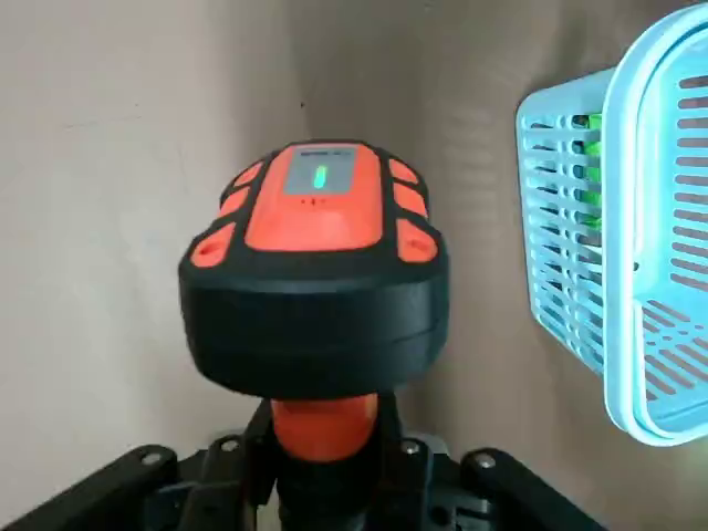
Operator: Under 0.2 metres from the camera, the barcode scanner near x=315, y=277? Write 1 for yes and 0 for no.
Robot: 1
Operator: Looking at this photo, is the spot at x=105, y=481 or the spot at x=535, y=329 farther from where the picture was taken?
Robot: The spot at x=535, y=329.
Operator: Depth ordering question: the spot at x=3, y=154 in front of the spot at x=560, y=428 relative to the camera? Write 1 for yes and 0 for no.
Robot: 1
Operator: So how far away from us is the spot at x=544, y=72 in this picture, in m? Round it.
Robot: 0.42 metres.
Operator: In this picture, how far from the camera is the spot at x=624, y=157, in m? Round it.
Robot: 0.26 metres.
